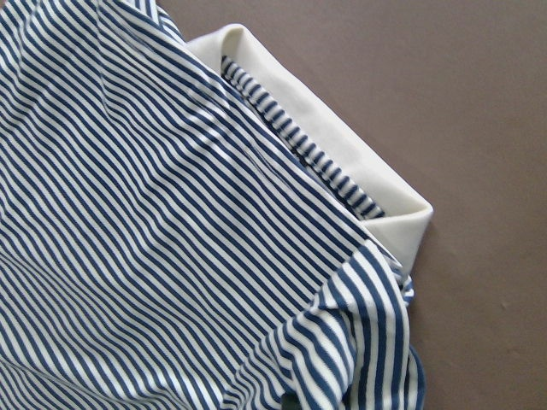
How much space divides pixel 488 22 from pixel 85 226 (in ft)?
0.89

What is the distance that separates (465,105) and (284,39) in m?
0.11

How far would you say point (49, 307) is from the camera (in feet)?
0.87

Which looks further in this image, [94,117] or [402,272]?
[94,117]

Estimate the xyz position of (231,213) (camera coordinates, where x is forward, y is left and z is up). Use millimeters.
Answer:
(235, 26, -6)

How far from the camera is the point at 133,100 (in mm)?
250

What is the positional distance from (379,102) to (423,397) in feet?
0.53

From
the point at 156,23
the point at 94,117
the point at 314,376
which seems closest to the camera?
the point at 314,376

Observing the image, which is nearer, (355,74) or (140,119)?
(355,74)

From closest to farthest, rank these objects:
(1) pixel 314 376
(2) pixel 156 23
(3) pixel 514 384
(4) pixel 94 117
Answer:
1. (1) pixel 314 376
2. (3) pixel 514 384
3. (2) pixel 156 23
4. (4) pixel 94 117

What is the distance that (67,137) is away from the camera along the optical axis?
10.51 inches

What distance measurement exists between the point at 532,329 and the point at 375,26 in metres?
0.19

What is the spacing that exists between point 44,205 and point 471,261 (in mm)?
271

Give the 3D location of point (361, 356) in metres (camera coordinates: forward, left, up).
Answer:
(0.193, -0.042, -0.075)

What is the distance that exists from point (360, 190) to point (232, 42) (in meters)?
0.11

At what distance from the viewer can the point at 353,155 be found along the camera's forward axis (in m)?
0.23

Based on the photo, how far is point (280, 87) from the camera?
0.23 meters

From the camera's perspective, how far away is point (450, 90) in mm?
218

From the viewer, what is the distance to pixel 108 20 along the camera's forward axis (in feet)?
0.81

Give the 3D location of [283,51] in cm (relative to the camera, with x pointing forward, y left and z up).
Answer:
(23.7, -0.5, 9.1)

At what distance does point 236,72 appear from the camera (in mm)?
232

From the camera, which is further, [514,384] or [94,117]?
[94,117]

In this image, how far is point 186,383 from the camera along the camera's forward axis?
0.785 feet
